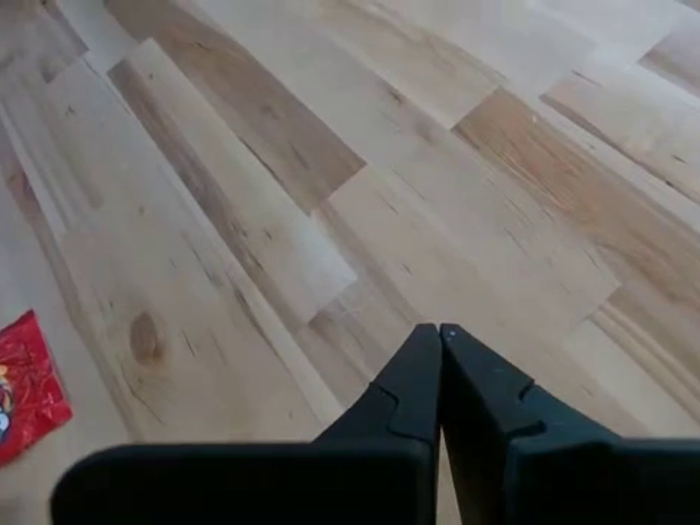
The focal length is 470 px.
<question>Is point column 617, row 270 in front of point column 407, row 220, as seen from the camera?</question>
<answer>yes</answer>
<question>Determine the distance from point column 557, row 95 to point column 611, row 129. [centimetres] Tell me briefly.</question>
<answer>Around 3.4 cm.</answer>
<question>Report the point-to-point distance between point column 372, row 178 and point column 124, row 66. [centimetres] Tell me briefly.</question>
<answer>The distance is about 24.1 cm.</answer>
